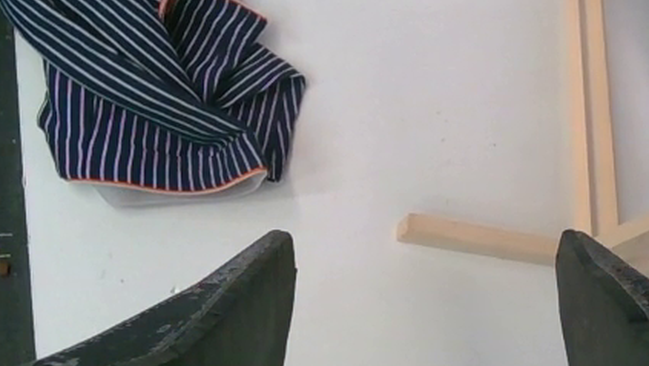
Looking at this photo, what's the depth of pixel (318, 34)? Approx. 46.7 centimetres
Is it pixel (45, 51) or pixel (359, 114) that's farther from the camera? Pixel (359, 114)
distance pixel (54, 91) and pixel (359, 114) Approx. 18.2 centimetres
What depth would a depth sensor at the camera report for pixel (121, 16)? Approx. 39.1 centimetres
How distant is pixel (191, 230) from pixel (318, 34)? Approx. 16.3 centimetres
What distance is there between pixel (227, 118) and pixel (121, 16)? Approx. 8.2 centimetres
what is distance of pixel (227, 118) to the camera Approx. 38.8 centimetres
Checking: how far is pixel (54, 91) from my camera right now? Approx. 39.2 centimetres
